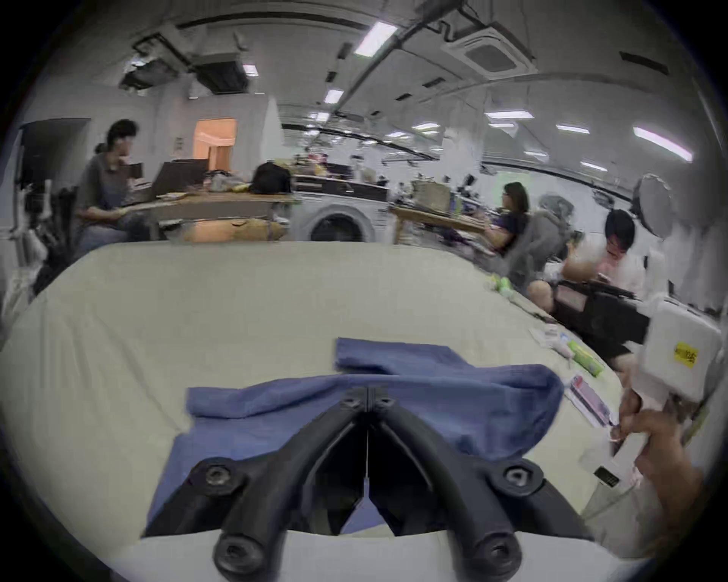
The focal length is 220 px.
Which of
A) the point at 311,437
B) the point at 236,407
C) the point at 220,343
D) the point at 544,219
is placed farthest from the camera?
the point at 544,219

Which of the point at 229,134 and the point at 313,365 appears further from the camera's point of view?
the point at 229,134

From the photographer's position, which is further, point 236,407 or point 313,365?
point 313,365

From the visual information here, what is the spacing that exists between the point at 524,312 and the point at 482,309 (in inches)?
8.98

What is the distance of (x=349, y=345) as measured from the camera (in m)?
0.361

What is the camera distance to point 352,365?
31.7cm

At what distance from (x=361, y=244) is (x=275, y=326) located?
69.7 centimetres

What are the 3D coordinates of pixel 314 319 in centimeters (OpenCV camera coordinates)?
(-9.8, 5.5, 41.9)

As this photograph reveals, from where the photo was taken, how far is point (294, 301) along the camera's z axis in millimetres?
462

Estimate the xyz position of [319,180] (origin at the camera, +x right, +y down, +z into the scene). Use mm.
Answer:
(-248, -620, 1081)

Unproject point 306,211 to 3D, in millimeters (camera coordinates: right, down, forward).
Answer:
(-326, -454, 1137)

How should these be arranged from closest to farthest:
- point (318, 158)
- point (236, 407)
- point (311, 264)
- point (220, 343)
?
point (236, 407) → point (220, 343) → point (311, 264) → point (318, 158)

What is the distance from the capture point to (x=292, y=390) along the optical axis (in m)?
0.242

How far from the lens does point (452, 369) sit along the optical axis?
0.339 meters

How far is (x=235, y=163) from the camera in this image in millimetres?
4287

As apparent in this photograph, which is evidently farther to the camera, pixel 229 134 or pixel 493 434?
pixel 229 134

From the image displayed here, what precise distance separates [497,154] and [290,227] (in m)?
8.245

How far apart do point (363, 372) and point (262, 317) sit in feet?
0.737

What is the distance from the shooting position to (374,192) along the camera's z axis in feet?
3.976

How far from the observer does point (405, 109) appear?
611.3 centimetres

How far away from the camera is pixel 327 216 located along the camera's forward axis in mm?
1202

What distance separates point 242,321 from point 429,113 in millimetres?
8475

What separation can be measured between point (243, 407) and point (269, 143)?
714.0cm
